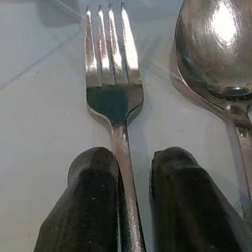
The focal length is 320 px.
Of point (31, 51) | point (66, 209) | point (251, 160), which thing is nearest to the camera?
point (66, 209)

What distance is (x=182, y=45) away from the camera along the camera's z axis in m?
0.124

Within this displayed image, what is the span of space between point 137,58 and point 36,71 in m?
0.045

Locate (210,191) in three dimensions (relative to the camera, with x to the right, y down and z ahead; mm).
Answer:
(21, 17, 80)

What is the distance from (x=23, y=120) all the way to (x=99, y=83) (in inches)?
1.33

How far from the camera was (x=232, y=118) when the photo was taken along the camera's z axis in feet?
0.370

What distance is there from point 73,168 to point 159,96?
46 millimetres

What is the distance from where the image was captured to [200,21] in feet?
0.404

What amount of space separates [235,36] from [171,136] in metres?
0.044

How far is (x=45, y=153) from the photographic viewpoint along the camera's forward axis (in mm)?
109

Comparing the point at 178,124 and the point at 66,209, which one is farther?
the point at 178,124

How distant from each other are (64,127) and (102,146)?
0.018 metres

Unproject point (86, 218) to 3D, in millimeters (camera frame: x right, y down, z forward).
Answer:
(-8, 20, 65)

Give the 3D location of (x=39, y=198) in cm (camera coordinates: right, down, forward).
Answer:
(-2.8, 2.4, 9.8)

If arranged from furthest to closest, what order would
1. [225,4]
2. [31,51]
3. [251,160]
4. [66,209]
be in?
[31,51], [225,4], [251,160], [66,209]

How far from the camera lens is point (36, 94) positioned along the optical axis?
128 mm

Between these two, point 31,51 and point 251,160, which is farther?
point 31,51

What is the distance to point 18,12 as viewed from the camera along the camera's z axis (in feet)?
0.555

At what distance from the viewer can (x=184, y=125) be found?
113mm

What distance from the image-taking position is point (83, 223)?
0.064 meters

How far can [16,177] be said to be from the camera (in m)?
0.104

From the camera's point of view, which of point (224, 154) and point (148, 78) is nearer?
point (224, 154)

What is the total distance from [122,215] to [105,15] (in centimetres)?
10.6
